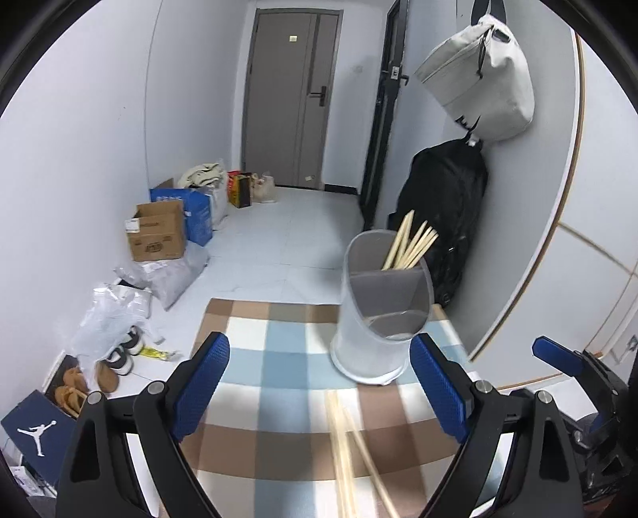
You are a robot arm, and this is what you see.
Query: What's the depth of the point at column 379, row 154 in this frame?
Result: Approximately 89.3 cm
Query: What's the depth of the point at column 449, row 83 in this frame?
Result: Approximately 28.7 cm
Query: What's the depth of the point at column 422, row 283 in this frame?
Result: Approximately 29.6 cm
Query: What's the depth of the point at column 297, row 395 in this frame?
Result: Approximately 28.7 cm
